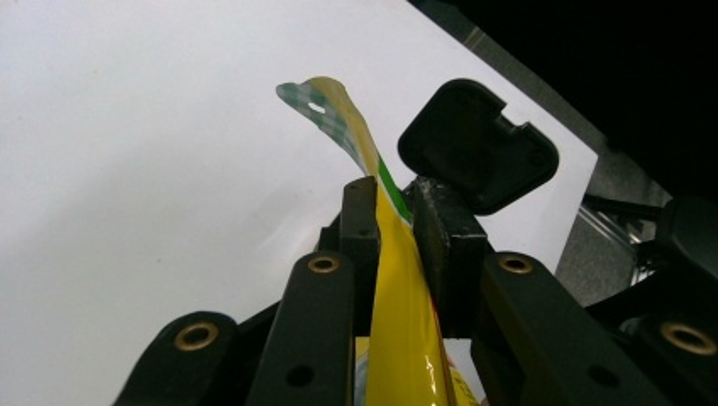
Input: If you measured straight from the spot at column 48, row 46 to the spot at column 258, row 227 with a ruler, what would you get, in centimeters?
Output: About 21.2 centimeters
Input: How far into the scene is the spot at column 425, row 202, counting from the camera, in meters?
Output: About 0.098 meters
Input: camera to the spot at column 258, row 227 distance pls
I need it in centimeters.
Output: About 27.7 centimeters
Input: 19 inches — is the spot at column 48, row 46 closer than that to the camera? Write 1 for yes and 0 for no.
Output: 1
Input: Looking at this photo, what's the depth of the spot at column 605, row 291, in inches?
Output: About 47.2 inches
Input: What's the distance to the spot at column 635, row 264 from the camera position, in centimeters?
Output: About 127.4 centimeters
